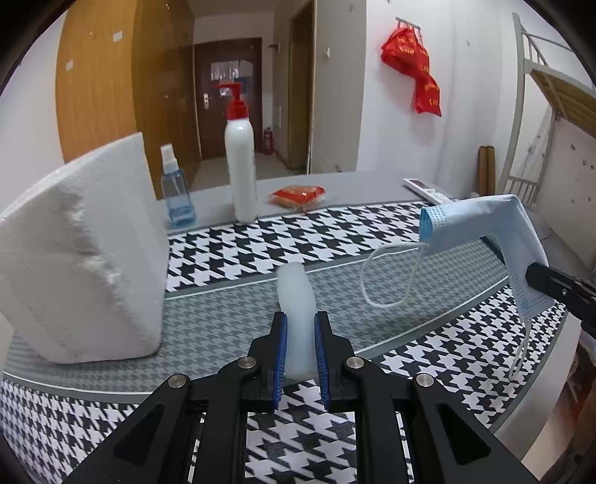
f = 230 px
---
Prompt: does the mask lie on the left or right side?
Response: right

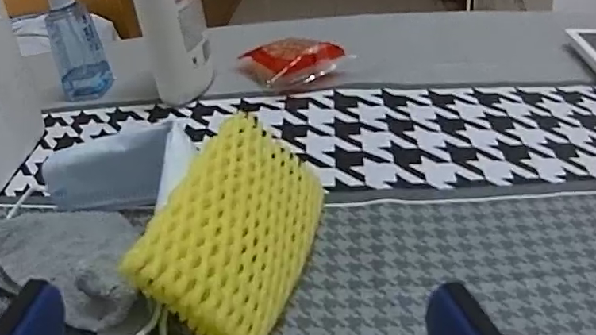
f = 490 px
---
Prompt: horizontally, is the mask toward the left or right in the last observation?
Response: left

